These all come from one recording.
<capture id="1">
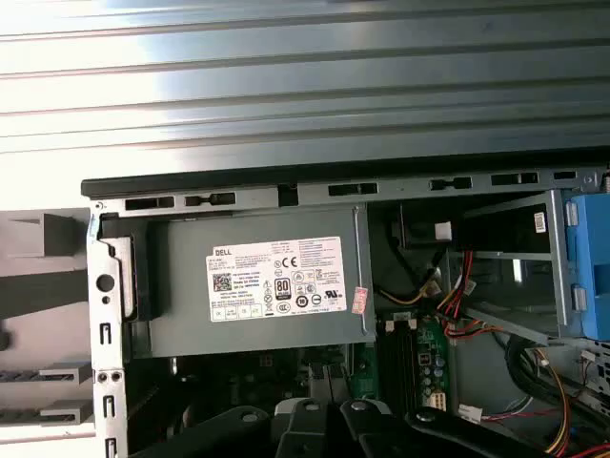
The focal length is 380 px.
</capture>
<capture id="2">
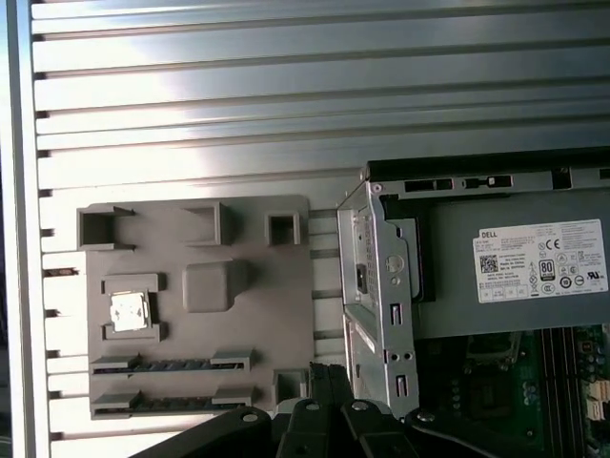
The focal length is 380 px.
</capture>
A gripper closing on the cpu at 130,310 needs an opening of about three centimetres.
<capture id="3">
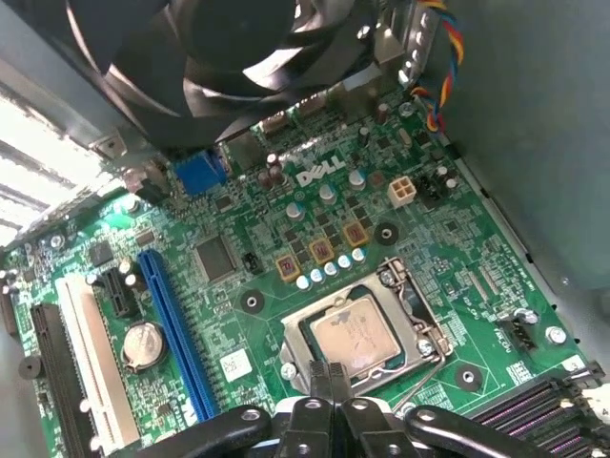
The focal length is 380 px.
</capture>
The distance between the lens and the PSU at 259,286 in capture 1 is twenty-two centimetres.
